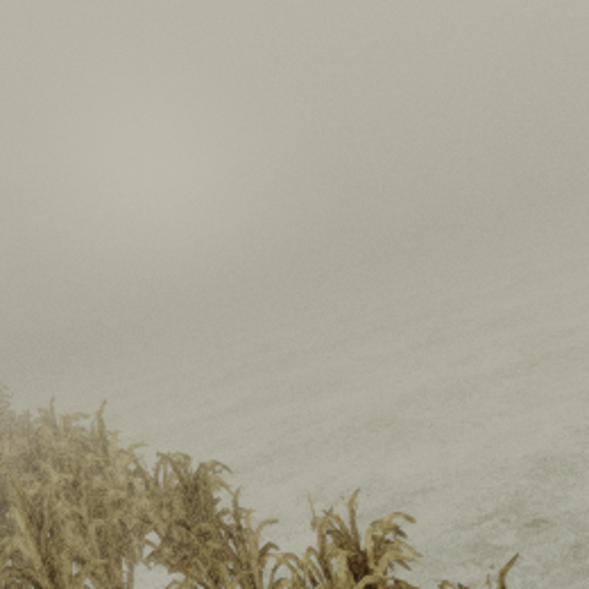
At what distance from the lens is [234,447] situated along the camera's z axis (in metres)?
13.5

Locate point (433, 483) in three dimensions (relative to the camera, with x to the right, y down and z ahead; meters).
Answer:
(1.73, 2.36, 8.64)

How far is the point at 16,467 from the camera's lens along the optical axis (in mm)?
10452

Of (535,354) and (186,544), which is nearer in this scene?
(186,544)

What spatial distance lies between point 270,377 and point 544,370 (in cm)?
938

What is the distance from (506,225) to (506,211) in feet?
35.5

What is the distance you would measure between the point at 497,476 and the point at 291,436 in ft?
18.0

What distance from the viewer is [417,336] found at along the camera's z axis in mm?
19495

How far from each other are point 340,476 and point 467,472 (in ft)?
6.64

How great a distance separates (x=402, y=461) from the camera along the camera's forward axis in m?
9.84

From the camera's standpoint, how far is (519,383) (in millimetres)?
11909

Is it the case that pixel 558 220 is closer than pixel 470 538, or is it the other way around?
pixel 470 538

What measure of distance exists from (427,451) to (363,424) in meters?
2.55

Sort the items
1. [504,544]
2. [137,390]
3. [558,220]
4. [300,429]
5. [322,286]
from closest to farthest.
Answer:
[504,544], [300,429], [137,390], [558,220], [322,286]

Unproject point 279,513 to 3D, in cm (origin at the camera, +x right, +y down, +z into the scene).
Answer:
(-18, 289, 927)

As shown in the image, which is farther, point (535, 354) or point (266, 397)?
point (266, 397)

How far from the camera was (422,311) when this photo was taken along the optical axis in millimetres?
23912

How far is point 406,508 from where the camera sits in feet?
26.6

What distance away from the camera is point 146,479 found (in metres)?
7.88

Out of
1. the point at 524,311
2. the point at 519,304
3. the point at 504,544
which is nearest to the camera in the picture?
the point at 504,544
